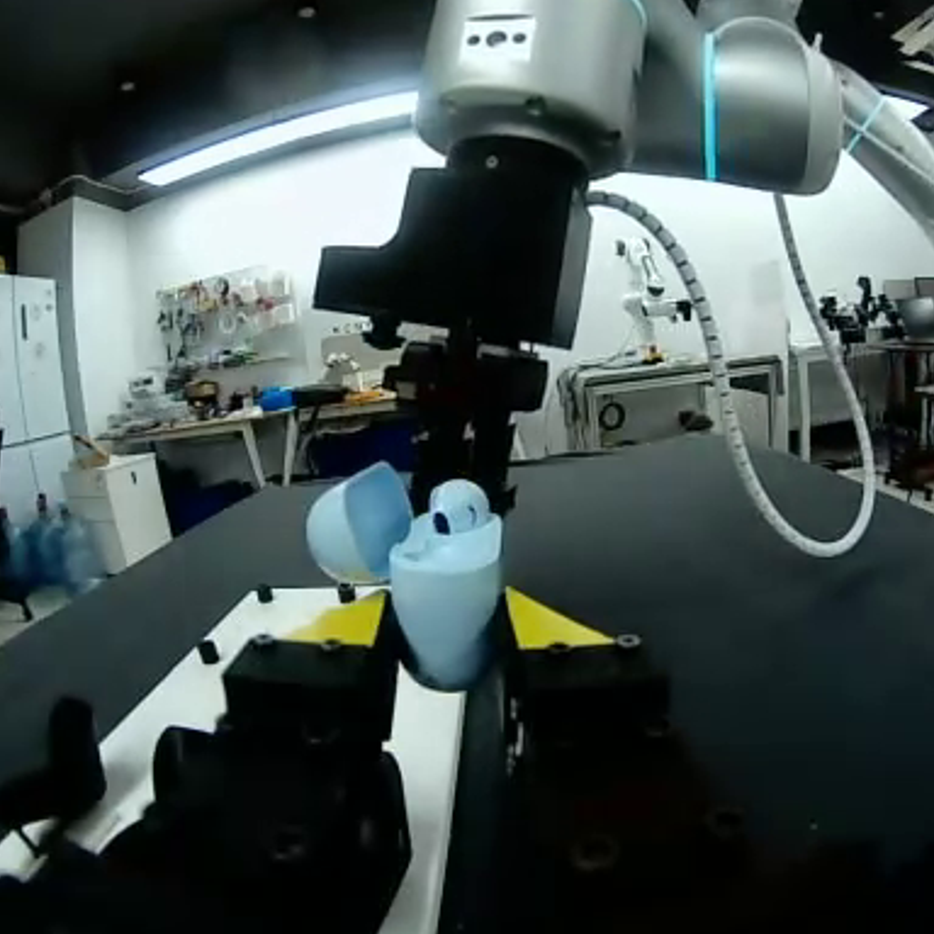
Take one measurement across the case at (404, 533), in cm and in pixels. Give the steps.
Real size ≈ 4.5 cm
Endpoints: (354, 477), (485, 624)
Size in the image = sqrt((485 - 354)^2 + (624 - 477)^2) = 197 px
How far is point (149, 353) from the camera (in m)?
3.35
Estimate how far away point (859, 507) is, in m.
0.31
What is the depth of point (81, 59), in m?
2.19
